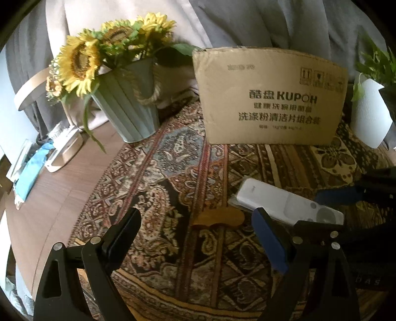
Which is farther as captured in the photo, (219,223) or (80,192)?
(80,192)

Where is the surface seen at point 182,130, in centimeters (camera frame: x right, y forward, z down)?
(-2.8, 30.2, -7.5)

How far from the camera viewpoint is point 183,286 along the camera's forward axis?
0.111 metres

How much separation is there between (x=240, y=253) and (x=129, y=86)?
0.284 meters

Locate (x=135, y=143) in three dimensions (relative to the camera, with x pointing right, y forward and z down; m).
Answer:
(-0.129, 0.304, -0.052)

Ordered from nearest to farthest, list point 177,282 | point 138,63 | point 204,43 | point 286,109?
1. point 177,282
2. point 286,109
3. point 138,63
4. point 204,43

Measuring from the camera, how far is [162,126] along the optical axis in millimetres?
331

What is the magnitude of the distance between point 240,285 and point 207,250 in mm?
49

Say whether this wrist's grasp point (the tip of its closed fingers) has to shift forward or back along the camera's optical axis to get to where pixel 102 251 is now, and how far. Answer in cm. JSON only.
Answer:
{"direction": "back", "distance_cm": 6.8}

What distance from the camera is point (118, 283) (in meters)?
0.115

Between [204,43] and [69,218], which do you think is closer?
[69,218]

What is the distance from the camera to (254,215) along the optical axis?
0.338 ft

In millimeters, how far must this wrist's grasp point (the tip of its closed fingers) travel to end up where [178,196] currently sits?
64

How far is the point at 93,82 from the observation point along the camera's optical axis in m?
0.141

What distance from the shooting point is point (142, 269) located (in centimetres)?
12.7

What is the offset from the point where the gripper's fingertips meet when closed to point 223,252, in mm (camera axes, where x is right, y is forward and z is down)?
(26, 0, 49)

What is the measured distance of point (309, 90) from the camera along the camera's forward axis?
0.460ft

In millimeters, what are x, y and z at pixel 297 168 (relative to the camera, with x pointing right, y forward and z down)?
(142, 183, 1)

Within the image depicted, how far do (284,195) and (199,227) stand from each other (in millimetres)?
100

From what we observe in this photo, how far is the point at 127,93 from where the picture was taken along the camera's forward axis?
22.2cm

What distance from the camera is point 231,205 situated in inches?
6.19

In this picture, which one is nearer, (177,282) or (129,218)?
(129,218)

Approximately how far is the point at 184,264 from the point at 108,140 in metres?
0.359

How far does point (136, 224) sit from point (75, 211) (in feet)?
0.667

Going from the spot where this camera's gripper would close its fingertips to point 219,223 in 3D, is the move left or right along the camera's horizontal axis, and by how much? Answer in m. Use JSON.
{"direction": "right", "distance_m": 0.023}

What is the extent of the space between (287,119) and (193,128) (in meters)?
0.179

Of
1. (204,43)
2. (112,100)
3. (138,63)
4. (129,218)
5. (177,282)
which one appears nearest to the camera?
(129,218)
